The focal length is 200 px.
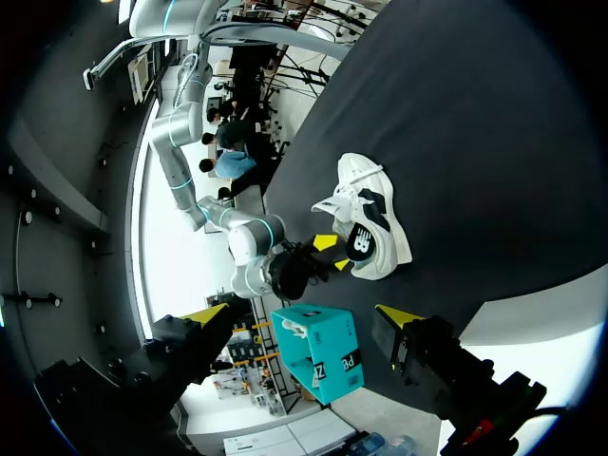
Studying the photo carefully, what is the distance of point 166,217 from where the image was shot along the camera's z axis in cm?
291.6

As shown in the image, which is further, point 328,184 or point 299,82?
point 299,82

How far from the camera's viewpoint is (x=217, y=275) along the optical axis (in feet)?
10.073

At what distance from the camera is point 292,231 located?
90.2 centimetres

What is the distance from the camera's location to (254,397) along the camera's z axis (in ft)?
8.516

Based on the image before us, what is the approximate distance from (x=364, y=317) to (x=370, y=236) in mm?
282

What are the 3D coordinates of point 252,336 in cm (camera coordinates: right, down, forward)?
(-73.9, 154.1, 263.2)

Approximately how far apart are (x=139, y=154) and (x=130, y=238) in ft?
5.033

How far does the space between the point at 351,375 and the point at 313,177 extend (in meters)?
0.673

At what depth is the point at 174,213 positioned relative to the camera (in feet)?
9.794

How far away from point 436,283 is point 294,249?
0.291 metres

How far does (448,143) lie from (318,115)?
1.489ft

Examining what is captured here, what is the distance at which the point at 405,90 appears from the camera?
0.291m

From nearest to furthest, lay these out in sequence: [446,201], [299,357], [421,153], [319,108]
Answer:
[446,201], [421,153], [319,108], [299,357]

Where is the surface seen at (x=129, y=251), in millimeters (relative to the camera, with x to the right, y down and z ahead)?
(-2611, 279, 2198)

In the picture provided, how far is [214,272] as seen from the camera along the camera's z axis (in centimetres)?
306.1

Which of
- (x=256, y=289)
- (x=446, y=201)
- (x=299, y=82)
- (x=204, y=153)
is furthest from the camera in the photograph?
(x=204, y=153)

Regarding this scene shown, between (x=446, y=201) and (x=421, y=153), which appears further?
(x=421, y=153)

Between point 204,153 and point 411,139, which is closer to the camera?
point 411,139

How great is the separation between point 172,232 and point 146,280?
96.7 centimetres

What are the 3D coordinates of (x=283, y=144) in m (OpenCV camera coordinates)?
(-0.267, -1.268, 2.695)

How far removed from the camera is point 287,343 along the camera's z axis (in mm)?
832

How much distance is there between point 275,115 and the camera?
3022mm
